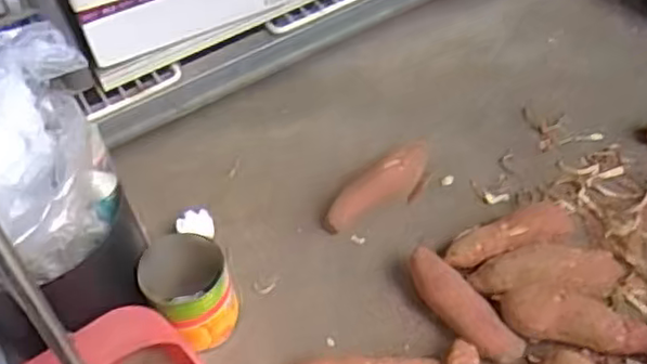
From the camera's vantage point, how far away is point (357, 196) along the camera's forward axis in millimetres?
975

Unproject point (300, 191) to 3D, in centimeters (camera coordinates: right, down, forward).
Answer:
(-3.3, 1.4, 104.3)

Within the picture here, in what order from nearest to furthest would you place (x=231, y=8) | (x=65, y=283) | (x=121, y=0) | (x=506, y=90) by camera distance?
1. (x=65, y=283)
2. (x=121, y=0)
3. (x=231, y=8)
4. (x=506, y=90)

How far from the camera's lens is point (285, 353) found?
0.88 meters

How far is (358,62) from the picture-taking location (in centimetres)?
120.1

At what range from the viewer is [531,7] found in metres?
1.22

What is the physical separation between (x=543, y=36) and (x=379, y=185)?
1.434 ft

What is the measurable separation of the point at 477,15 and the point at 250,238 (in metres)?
0.57

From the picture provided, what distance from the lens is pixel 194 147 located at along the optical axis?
1.10 m

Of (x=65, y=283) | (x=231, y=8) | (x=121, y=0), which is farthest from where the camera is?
(x=231, y=8)

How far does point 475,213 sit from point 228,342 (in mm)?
373

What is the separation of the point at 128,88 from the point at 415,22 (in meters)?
0.51

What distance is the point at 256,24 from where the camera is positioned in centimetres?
101.3

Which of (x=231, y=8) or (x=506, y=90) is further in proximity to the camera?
(x=506, y=90)

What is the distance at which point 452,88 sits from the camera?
3.720 ft

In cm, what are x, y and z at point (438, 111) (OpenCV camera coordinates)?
(17.9, -11.0, 110.6)

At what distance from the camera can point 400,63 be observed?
119.2 centimetres

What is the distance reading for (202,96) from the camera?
999 millimetres

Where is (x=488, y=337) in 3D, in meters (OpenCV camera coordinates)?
(0.185, 0.175, 0.802)

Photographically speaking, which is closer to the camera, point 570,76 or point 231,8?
point 231,8

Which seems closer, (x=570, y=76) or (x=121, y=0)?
(x=121, y=0)

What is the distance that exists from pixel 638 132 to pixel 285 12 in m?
0.54

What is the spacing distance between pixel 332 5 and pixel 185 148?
310mm
